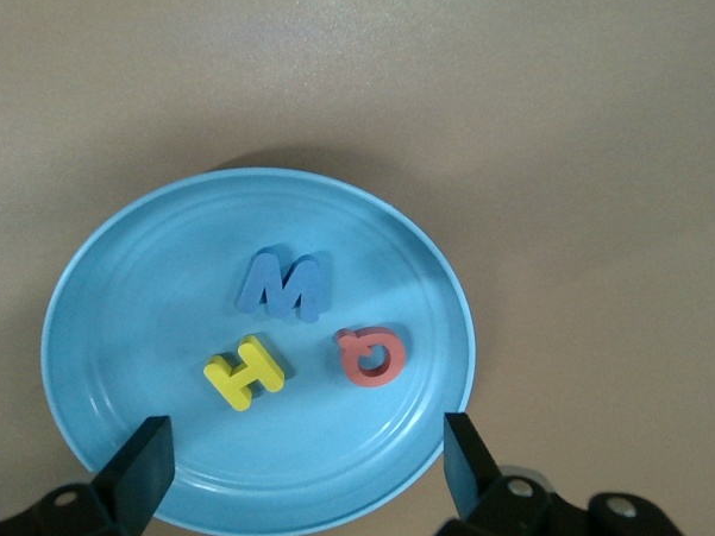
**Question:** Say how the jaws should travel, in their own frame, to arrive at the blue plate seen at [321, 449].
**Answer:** 0.1 inches right; 2.3 inches down; 3.3 inches forward

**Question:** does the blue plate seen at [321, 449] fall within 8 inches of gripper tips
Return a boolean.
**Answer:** true

